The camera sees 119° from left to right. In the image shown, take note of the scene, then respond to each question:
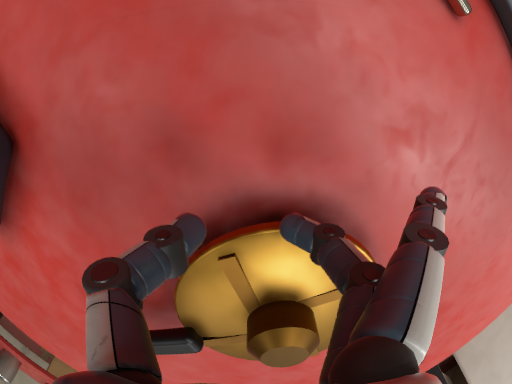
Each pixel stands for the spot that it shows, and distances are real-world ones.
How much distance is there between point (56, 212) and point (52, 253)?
6.2 centimetres

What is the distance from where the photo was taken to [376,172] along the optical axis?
0.540 feet

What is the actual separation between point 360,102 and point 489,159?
0.159 meters

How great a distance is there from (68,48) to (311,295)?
260 millimetres

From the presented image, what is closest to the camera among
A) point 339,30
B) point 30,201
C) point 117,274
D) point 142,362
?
point 142,362

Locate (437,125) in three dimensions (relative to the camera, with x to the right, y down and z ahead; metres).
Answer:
(0.140, -0.051, 0.149)

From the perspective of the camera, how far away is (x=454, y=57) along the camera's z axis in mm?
125

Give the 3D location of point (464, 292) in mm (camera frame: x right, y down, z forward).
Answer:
(296, 143, 239)

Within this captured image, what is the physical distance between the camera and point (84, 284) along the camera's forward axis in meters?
0.073

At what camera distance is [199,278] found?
16.6cm

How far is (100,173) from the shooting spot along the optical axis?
16.1cm

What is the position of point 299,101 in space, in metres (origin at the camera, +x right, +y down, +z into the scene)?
(0.027, -0.056, 0.144)

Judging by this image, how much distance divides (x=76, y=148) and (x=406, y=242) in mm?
210

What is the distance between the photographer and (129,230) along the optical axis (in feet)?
0.597

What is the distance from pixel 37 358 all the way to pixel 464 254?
206.80 inches

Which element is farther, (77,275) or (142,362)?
(77,275)

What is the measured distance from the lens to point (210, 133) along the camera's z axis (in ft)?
0.499

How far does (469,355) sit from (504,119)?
10.790 feet

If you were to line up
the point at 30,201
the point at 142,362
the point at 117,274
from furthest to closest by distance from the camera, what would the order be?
the point at 30,201, the point at 117,274, the point at 142,362

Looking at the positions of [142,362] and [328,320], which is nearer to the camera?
[142,362]

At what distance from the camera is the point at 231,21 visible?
0.403 feet

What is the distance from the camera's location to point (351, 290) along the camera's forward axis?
80 mm
